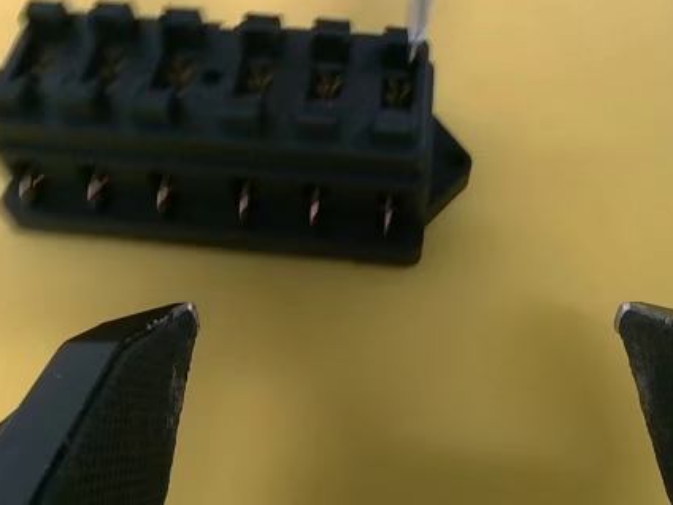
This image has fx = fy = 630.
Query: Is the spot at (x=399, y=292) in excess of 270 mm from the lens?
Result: no
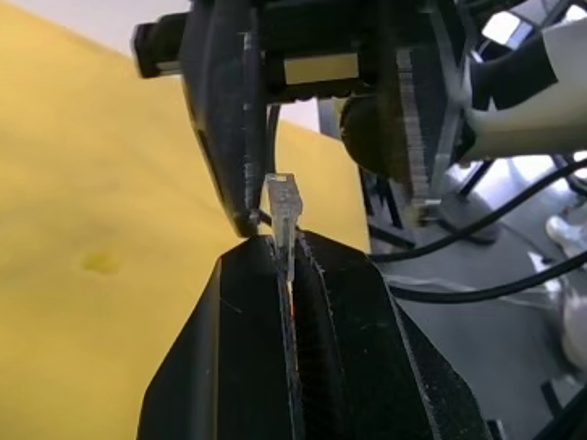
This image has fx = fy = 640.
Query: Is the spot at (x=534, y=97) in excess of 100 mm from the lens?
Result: yes
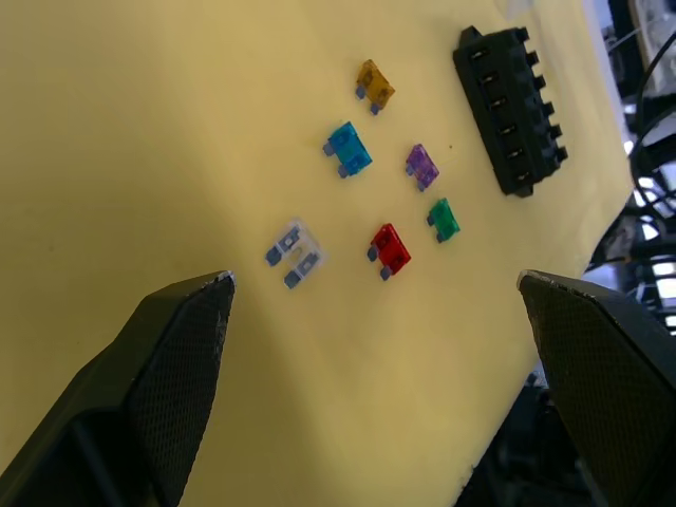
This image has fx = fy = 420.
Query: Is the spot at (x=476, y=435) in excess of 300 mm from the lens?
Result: no
